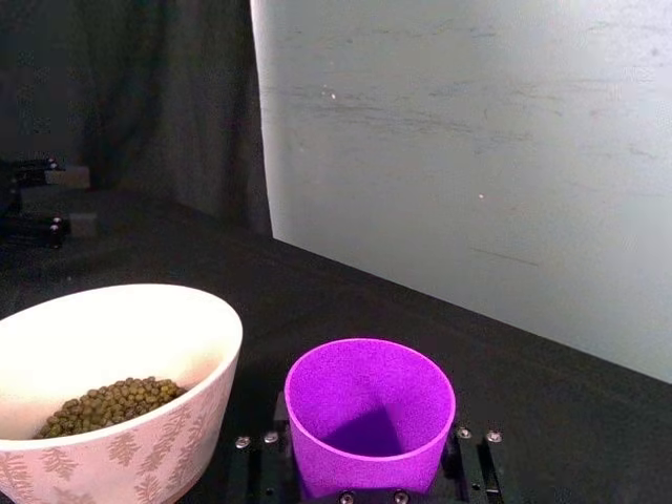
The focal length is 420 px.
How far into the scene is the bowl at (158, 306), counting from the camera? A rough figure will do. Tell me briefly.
Maybe 27 cm.

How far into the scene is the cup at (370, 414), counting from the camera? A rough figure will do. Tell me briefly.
Maybe 16 cm.

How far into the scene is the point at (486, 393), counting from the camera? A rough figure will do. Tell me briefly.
Maybe 30 cm.

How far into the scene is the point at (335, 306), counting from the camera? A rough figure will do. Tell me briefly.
Maybe 41 cm.

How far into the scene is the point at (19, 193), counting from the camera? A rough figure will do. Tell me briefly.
Maybe 33 cm.

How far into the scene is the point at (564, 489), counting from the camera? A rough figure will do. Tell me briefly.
Maybe 23 cm.

